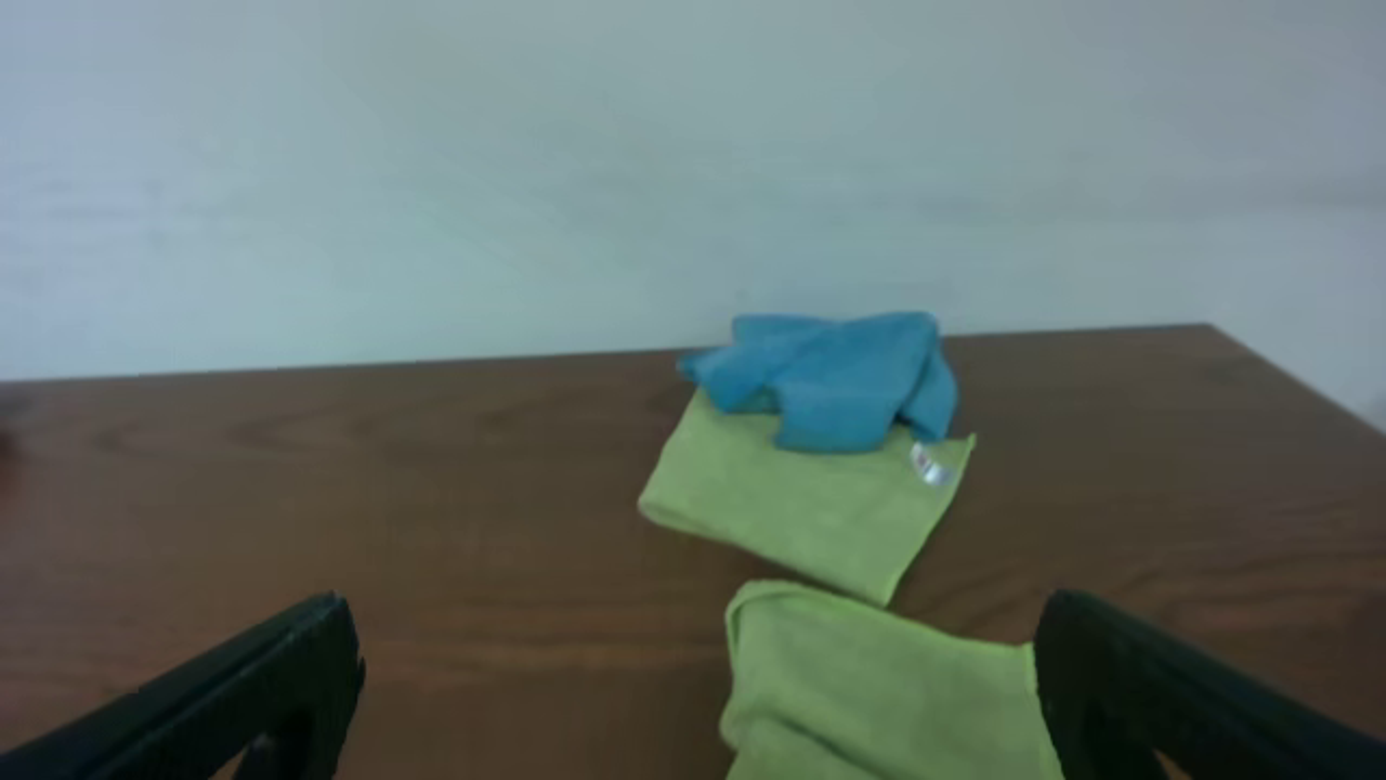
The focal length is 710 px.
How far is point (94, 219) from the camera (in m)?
0.602
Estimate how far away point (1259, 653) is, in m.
0.366
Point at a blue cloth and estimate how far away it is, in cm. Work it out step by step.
Location: (850, 375)
Edges: (700, 384), (954, 381)
Apparent span = sqrt((954 - 700)^2 + (384 - 381)^2) = 254 px
Physical span ≈ 19.7 cm
Depth = focal length * physical span / apparent span = 710 * 19.7 / 254 = 55.1 cm
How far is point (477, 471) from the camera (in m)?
0.513
